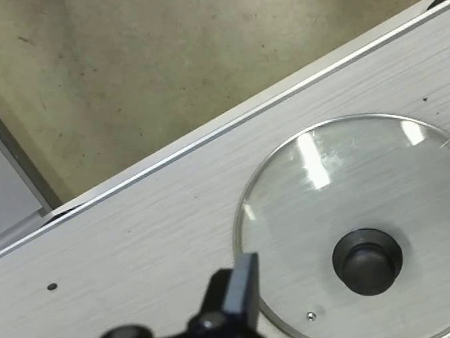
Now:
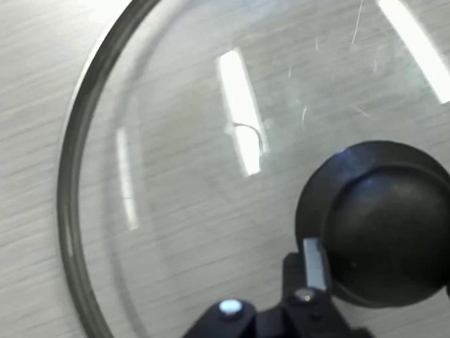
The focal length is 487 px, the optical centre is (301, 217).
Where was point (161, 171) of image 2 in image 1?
[279, 246]
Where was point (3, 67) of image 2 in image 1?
[204, 209]
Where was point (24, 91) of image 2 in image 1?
[214, 218]
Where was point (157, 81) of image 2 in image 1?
[273, 208]
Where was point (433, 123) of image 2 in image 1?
[409, 213]
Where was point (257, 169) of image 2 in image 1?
[324, 241]
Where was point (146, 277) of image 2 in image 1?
[278, 292]
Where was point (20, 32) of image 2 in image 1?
[210, 194]
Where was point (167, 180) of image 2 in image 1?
[282, 249]
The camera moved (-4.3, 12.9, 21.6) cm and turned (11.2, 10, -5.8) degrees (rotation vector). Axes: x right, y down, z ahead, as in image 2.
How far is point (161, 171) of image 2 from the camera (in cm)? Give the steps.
In image 1: (279, 246)
Lens distortion: small
Corrected for the turn = (279, 246) rotated by (-11.2, -10, 5.8) degrees = (182, 339)
Shift in y = 339 − 171 = 168 px
Pixels from centre = 339 − 217 = 122 px
Depth = (focal length × move down − pixels from centre × move ahead) ÷ shift = (487 × 12.9 − 122 × 21.6) ÷ 168 = (6282.3 − 2635.2) ÷ 168 = 3647.1 ÷ 168 = 21.7 cm
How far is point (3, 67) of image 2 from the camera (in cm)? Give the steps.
In image 1: (204, 209)
Lens distortion: small
Corrected for the turn = (204, 209) rotated by (-11.2, -10, 5.8) degrees = (106, 292)
Shift in y = 292 − 67 = 225 px
Pixels from centre = 292 − 217 = 75 px
Depth = (focal length × move down − pixels from centre × move ahead) ÷ shift = (487 × 12.9 − 75 × 21.6) ÷ 225 = (6282.3 − 1620) ÷ 225 = 4662.3 ÷ 225 = 20.7 cm
